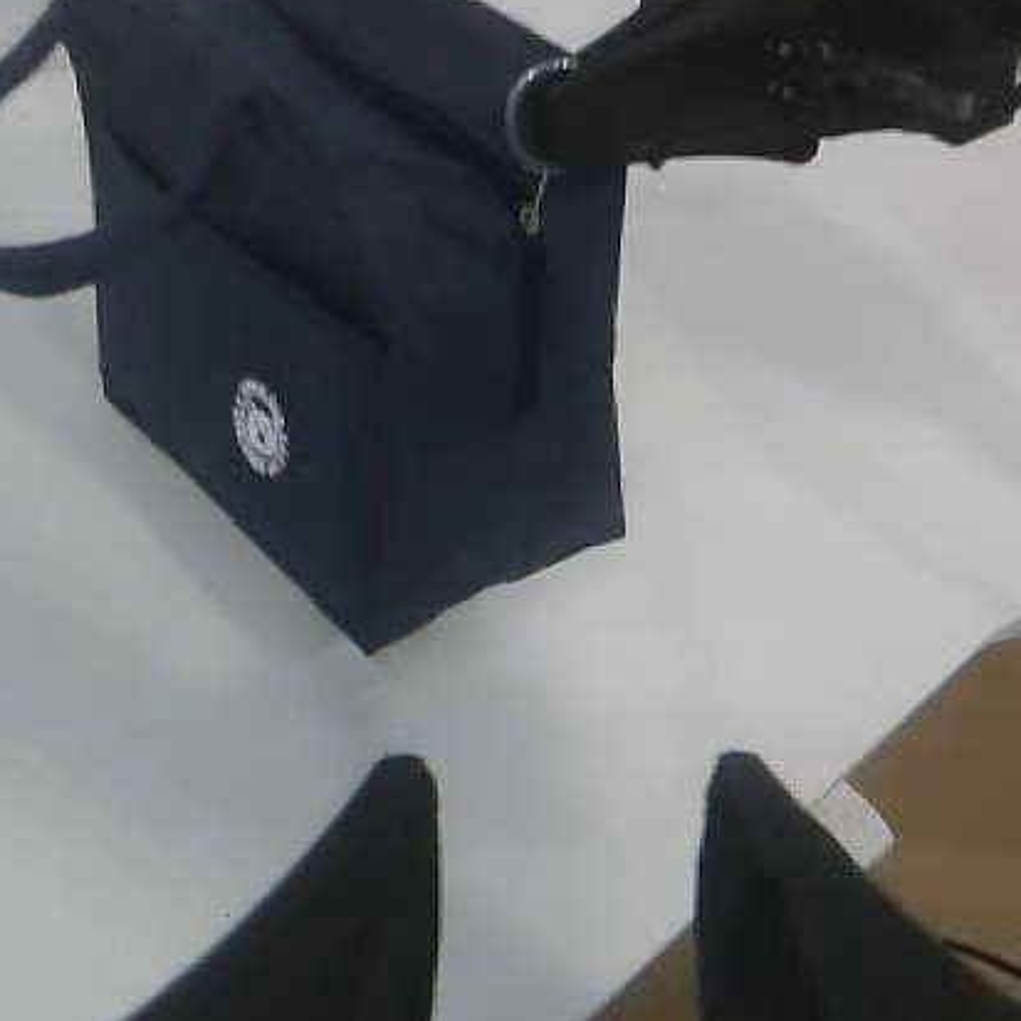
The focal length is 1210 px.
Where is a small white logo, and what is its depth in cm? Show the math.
Position in the image: (258, 414)
Edges: (250, 380), (269, 475)
Size in pixels = sqrt((269 - 250)^2 + (475 - 380)^2) = 97 px
True size ≈ 3.7 cm
Depth = focal length * true size / size in pixels = 1210 * 3.7 / 97 = 46.2 cm
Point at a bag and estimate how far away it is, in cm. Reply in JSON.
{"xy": [344, 327], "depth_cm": 37.2}
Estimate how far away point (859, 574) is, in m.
0.570
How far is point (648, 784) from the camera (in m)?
0.478
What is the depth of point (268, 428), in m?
0.434
